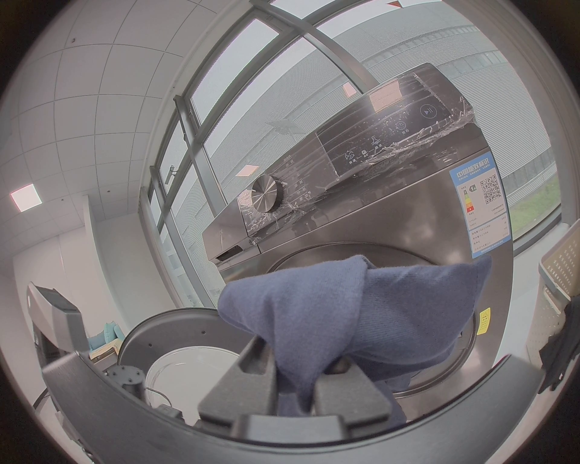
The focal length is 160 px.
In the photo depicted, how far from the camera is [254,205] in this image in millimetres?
251

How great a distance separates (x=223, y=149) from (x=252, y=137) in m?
0.39

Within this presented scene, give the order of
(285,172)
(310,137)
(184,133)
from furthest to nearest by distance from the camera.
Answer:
(184,133) → (285,172) → (310,137)

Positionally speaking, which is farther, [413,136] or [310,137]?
[310,137]

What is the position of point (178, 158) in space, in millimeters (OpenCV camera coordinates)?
(-1531, -995, 1749)

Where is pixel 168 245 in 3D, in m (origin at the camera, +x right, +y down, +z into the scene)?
(-2.413, 0.279, 2.625)

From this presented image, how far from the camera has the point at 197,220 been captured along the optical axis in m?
1.88

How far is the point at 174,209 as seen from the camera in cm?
223.4

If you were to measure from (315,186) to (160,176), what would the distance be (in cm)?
329.3

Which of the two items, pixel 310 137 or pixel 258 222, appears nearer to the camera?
pixel 310 137

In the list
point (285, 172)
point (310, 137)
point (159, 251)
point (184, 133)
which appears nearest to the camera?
point (310, 137)

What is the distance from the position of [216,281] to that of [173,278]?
4.366 ft

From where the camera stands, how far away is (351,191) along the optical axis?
179 millimetres

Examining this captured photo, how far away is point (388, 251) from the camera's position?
181 mm

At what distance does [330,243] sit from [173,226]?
9.615ft

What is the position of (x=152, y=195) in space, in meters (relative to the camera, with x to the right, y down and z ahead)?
(-2.836, -0.744, 2.546)

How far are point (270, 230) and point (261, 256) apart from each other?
0.212ft

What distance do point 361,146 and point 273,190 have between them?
13.2 cm

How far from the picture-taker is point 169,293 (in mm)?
2623

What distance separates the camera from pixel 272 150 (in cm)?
107.7

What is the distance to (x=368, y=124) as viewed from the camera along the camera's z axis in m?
0.15

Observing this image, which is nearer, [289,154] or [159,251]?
[289,154]

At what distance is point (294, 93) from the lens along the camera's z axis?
881mm
